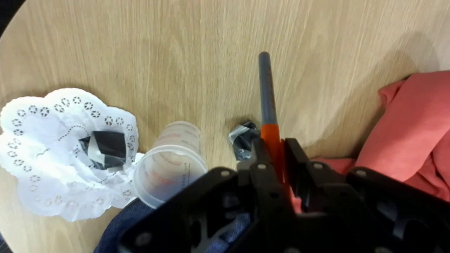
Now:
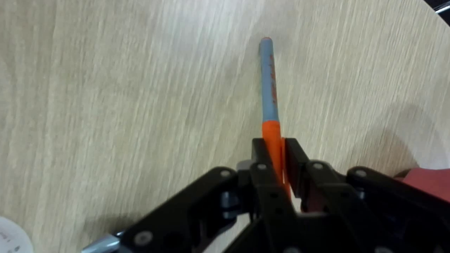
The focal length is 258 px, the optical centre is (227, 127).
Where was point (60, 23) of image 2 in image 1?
[203, 14]
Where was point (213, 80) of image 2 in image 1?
[290, 34]
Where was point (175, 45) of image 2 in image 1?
[267, 16]
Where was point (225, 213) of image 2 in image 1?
on the gripper
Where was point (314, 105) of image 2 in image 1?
[352, 41]
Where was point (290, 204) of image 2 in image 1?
on the gripper
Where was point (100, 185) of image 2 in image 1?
[231, 101]
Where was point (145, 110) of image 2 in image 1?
[252, 58]
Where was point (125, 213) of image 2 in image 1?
[244, 114]
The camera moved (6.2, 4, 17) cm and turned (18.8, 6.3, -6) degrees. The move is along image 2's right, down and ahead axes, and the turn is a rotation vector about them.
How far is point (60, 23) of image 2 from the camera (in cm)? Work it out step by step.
Match in image 1: (203, 14)
Lens distortion: small
Corrected for the turn = (203, 14) rotated by (-18.8, -6.3, 6) degrees = (184, 101)
Disparity in x = 184 − 60 = 124 px
Pixels from centre = 184 − 227 = -43 px
Depth = (focal length × move right − pixels from centre × move ahead) / disparity = (258 × 6.2 − (-43) × 17) / 124 = (1599.6 − (-731)) / 124 = 2330.6 / 124 = 18.8 cm
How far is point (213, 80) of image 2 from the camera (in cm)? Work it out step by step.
Match in image 1: (290, 34)
Lens distortion: small
Corrected for the turn = (290, 34) rotated by (-18.8, -6.3, 6) degrees = (262, 128)
Disparity in x = 262 − 213 = 49 px
Pixels from centre = 262 − 227 = 35 px
Depth = (focal length × move right − pixels from centre × move ahead) / disparity = (258 × 6.2 − 35 × 17) / 49 = (1599.6 − 595) / 49 = 1004.6 / 49 = 20.5 cm
